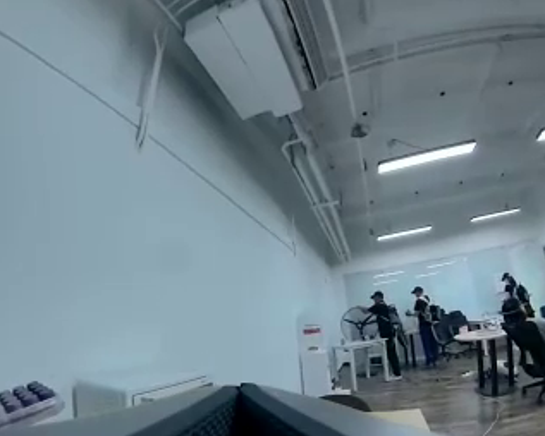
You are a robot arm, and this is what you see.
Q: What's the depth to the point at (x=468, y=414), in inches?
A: 75.7
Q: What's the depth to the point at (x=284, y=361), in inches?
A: 88.7
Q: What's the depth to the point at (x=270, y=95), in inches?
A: 79.7
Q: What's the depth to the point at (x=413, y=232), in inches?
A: 214.8
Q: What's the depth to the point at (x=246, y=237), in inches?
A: 84.0
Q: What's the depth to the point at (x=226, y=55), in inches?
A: 65.5
